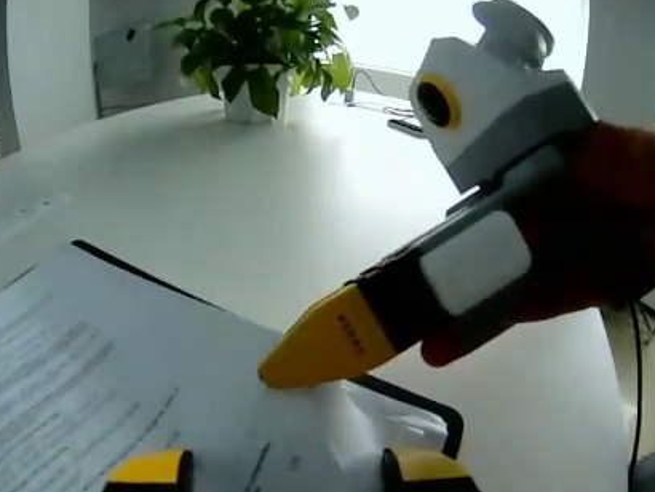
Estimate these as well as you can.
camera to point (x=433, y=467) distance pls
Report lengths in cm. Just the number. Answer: 8.6
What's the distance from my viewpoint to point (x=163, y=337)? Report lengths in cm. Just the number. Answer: 15.4
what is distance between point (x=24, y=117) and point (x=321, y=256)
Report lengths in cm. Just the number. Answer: 269.4
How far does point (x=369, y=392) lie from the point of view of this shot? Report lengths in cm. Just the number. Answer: 14.1
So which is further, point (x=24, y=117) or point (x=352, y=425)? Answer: point (x=24, y=117)
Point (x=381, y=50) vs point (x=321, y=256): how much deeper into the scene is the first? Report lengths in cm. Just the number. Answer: 169.5
